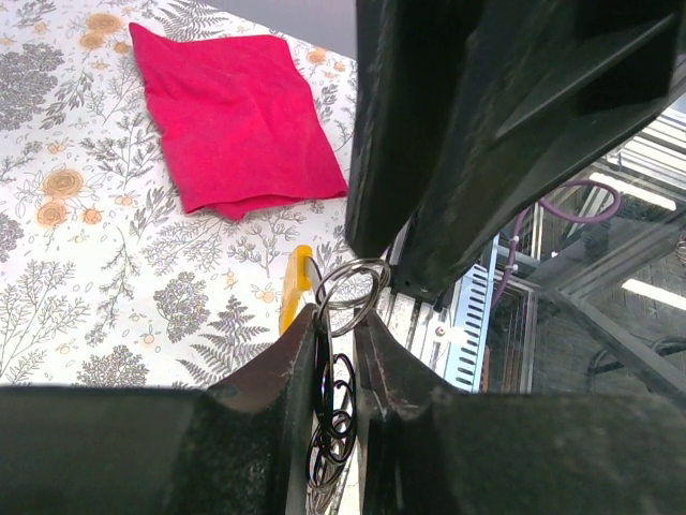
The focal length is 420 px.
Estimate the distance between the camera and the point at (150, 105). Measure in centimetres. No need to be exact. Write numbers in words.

fifty-one centimetres

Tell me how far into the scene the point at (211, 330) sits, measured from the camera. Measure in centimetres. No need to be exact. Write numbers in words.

forty-one centimetres

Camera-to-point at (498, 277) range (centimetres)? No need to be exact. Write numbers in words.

fifty-four centimetres

